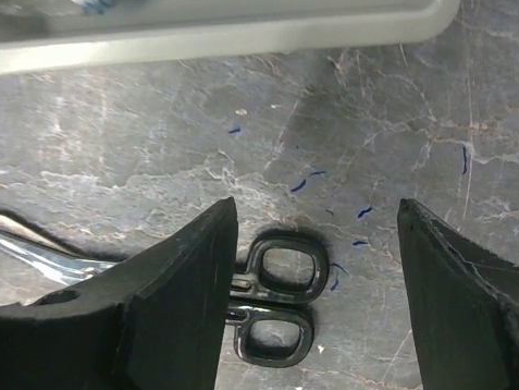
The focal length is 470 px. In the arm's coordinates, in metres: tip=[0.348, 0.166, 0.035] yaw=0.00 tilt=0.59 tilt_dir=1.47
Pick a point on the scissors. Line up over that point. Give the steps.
Scissors: pixel (268, 301)
Where the gripper would land: (312, 176)
Gap right in the picture ≈ -0.018 m
Gap up in the picture ≈ -0.054 m
Picture right, in the arm's axes = (cos(yaw), sin(yaw)) = (cos(0.00), sin(0.00)) = (1.000, 0.000)
Picture up, in the arm's axes = (-sin(yaw), cos(yaw)) = (0.000, 1.000)
Move = gap right * picture right + gap up * picture up = -0.018 * (1.000, 0.000) + (-0.054) * (0.000, 1.000) = (-0.018, -0.054) m
Goal = tip + move = (0.348, 0.166) + (-0.018, -0.054) = (0.330, 0.112) m
Distance to move = sqrt((-0.018)^2 + (-0.054)^2) = 0.057 m
Lined up already (within 0.02 m)? 0.057 >= 0.02, so no
